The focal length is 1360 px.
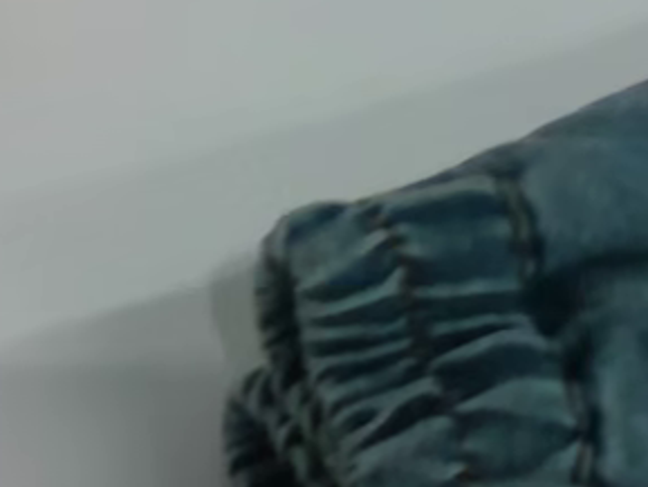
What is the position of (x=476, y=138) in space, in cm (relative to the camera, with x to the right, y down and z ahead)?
(3.2, -2.2, 28.7)

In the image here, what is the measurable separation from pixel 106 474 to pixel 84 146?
0.233ft

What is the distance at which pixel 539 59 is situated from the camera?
11.85 inches

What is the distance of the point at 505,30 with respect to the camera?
0.30m

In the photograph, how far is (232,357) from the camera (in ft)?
0.82

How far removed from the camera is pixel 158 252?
0.26m

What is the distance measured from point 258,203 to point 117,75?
42 mm

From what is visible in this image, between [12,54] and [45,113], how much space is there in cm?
1.6

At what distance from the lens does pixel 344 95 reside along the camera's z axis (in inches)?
11.37

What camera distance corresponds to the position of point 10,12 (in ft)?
0.95

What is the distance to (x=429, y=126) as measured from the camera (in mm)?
287

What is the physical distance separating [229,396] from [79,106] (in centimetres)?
7.3

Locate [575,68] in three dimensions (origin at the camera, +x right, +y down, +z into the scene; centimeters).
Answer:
(5.4, -3.7, 30.1)

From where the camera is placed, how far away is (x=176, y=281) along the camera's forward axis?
25.9 centimetres

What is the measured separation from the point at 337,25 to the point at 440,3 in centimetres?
2.4

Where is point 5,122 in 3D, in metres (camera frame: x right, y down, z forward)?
(-0.064, -0.024, 0.274)

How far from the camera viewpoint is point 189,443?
0.791 feet
